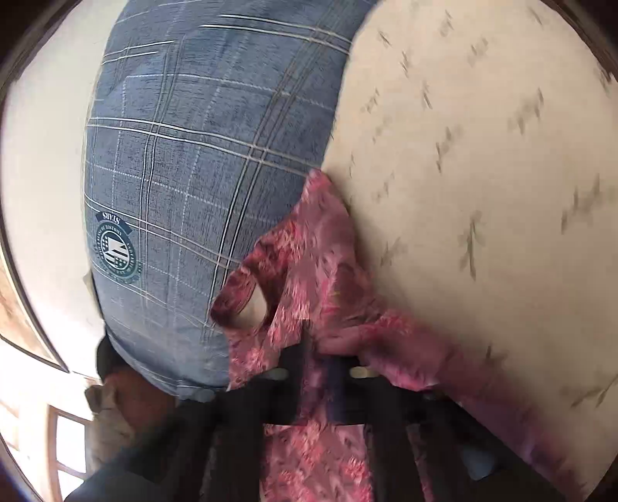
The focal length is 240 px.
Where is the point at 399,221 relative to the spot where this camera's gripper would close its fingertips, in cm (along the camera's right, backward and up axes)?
(5.1, -0.7, 6.1)

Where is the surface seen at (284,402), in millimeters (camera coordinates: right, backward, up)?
(-10, -71, -49)

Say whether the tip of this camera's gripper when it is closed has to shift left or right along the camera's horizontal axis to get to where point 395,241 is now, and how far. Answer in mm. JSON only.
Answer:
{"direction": "right", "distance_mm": 48}

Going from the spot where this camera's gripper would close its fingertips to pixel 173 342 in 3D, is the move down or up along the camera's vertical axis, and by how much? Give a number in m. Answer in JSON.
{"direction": "down", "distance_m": 0.143}

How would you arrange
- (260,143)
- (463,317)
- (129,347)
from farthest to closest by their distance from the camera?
(129,347) > (260,143) > (463,317)

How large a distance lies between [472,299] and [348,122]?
0.623 ft

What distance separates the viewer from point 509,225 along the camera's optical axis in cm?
7.1

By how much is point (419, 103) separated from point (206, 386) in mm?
699

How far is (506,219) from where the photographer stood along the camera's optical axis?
7.3 cm

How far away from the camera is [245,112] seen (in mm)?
207

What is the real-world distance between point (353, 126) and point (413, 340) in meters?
0.19

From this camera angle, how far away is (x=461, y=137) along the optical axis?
0.09 metres

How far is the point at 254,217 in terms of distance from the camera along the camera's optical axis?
278mm

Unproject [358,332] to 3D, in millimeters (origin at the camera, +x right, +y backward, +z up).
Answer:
(20, -100, -31)

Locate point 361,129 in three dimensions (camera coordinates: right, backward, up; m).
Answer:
(0.041, -0.179, 0.115)

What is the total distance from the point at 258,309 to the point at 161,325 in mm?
272

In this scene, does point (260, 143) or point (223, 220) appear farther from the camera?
point (223, 220)

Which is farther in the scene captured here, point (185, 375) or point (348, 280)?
point (185, 375)

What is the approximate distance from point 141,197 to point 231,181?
0.501ft

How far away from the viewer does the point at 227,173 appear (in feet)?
0.81

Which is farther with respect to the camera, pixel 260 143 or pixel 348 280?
pixel 260 143

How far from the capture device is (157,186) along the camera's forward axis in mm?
255

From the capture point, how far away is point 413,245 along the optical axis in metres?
0.12

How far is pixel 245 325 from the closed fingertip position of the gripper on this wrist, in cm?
23.6

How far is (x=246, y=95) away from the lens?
0.20 m

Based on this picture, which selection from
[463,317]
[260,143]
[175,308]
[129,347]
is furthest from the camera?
[129,347]

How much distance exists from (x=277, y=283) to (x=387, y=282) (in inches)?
6.72
